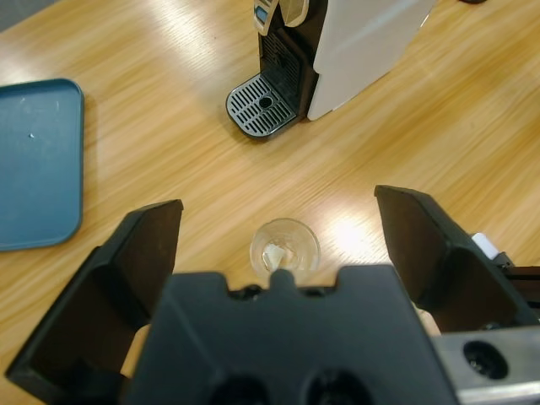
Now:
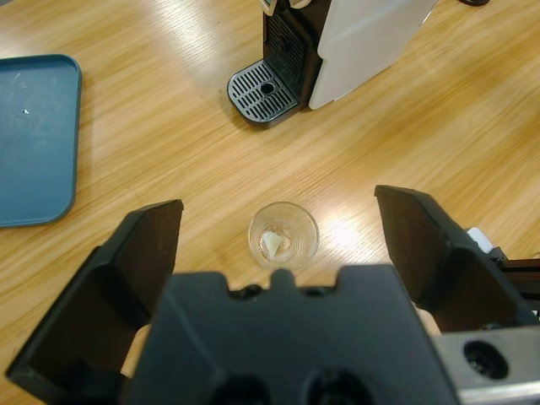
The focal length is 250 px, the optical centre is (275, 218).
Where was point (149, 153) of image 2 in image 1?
[152, 171]
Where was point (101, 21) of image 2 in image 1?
[101, 42]
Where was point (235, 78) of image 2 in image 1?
[234, 94]
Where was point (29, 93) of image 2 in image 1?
[33, 117]
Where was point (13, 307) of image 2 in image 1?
[28, 327]
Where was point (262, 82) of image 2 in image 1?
[260, 96]
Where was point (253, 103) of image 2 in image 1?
[252, 117]
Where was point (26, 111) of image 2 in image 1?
[32, 136]
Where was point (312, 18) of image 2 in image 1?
[307, 36]
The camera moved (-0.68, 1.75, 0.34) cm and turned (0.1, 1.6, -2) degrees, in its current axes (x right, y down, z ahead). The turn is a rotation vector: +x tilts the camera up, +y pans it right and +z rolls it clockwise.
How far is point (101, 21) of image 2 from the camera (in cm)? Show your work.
In image 1: (101, 42)
Lens distortion: too large to triangulate
Depth by eye ≈ 36.6 cm
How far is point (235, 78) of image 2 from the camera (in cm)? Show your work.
In image 1: (234, 94)
Lens distortion: small
Corrected for the turn = (234, 94) rotated by (-0.1, -1.6, 2) degrees = (231, 92)
Shift in y = 92 - 78 = 14 px
Pixels from centre = 92 - 218 = -126 px
Depth = (focal length * move down - pixels from centre * move ahead) / shift = (250 * 1.75 - (-126) * 0.34) / 14 = (437.5 - (-42.84)) / 14 = 480.34 / 14 = 34.3 cm
